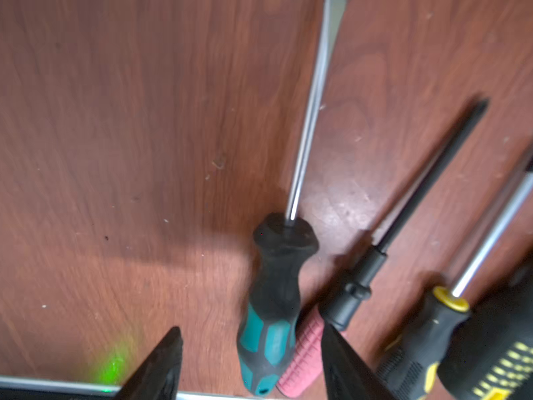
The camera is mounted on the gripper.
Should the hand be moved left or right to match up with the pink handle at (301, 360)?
right
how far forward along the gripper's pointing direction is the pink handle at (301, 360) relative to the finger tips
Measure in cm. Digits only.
1.1
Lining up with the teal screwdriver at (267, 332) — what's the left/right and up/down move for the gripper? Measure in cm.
0.6 to the right; 0.5 down
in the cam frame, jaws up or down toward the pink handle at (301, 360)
down
